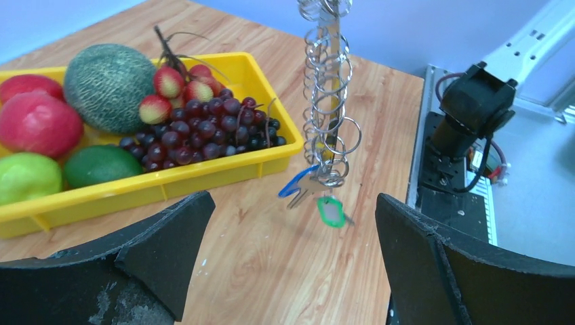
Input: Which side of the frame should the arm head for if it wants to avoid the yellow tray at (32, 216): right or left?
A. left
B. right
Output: B
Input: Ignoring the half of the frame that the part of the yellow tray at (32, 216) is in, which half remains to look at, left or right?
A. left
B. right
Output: B
